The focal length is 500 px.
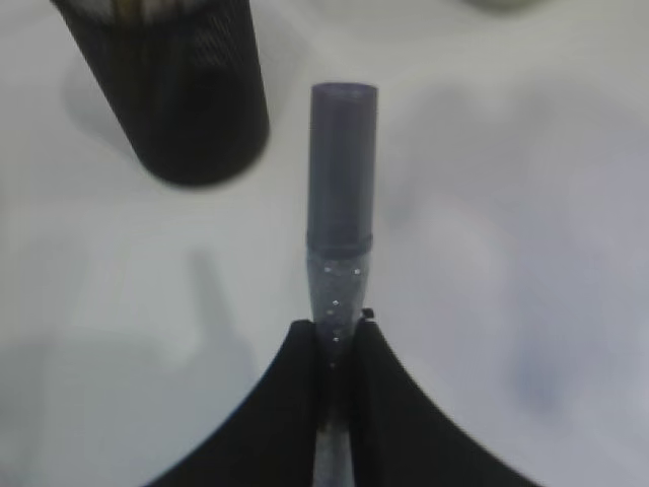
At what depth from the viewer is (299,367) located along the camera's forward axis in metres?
0.094

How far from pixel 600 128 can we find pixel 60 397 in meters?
0.317

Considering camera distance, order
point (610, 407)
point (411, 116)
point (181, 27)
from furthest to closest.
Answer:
1. point (411, 116)
2. point (610, 407)
3. point (181, 27)

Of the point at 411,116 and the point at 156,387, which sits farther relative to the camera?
the point at 411,116

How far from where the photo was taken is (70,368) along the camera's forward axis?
23.1 cm

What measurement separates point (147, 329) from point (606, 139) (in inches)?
10.68

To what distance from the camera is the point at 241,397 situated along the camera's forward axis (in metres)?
0.225

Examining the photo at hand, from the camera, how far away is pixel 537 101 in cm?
30.3

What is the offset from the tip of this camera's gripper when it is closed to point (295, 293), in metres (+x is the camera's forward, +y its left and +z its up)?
(0.127, 0.017, -0.001)

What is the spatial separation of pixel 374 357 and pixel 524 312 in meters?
0.170

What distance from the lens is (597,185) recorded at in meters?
0.277

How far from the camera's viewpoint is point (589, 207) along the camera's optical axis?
0.271 meters

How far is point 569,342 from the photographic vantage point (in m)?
0.237

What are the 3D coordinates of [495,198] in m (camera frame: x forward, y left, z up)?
(0.273, -0.093, 0.016)

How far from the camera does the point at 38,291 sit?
24.8cm

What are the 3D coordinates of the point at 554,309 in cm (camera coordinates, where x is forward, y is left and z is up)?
(24.4, -11.1, -4.0)

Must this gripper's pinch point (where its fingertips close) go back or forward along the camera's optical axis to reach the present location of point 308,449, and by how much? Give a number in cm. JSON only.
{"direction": "back", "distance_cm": 4.8}

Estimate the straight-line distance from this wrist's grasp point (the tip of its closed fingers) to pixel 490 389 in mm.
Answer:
135

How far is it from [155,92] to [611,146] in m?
0.249

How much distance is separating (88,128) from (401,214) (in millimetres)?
187

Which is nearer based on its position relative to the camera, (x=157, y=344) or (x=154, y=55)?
(x=154, y=55)

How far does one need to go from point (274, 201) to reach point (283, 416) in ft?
0.653

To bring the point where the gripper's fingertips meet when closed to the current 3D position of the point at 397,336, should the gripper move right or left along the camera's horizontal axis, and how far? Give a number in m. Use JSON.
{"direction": "right", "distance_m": 0.032}

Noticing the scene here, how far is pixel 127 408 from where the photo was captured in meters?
0.223

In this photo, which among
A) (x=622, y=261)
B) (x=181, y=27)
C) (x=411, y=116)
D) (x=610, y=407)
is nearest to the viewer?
(x=181, y=27)

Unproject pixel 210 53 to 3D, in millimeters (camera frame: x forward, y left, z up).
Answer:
(215, 49, 75)

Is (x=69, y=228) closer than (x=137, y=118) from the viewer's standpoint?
No
